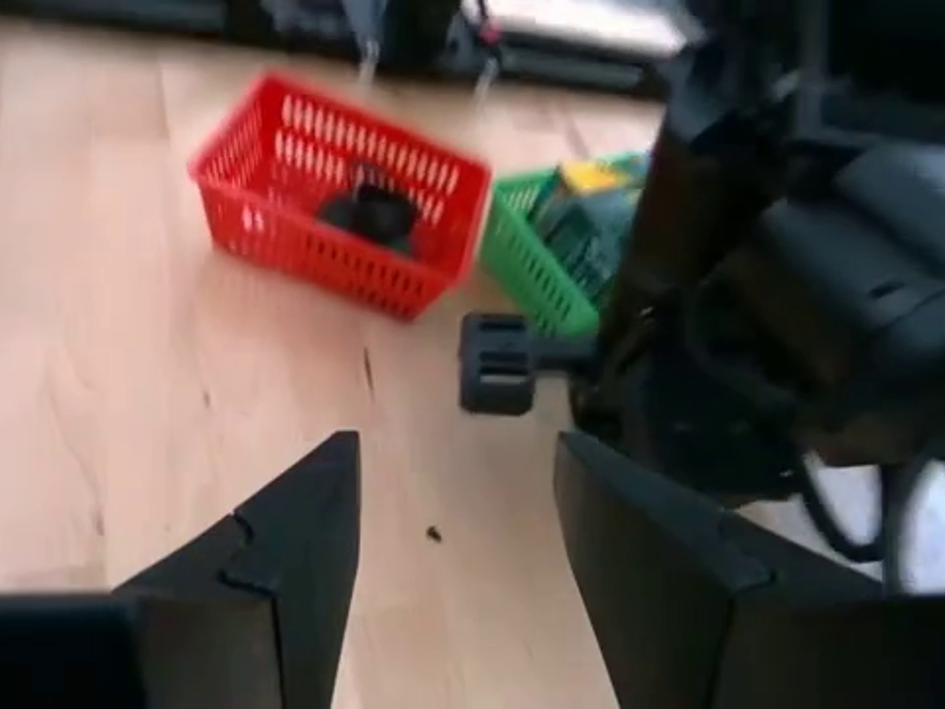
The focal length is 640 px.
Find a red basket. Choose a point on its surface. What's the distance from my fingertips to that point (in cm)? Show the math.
Where the fingertips would meet: at (468, 460), depth: about 10.9 cm
Red basket: at (280, 158), depth: about 41.0 cm
Forward = object depth - fingertip depth = 41.0 - 10.9 = 30.1 cm
Right of the fingertips: about -9.1 cm
Down from the fingertips: about -14.2 cm
Total distance = sqrt(forward^2 + right^2 + down^2) = sqrt(30.1^2 + (-9.1)^2 + (-14.2)^2) = 34.5 cm
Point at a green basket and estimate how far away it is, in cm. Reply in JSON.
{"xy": [516, 257], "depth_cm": 40.6}
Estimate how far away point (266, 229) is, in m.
0.348
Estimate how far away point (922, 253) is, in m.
0.174
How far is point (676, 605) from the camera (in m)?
0.069
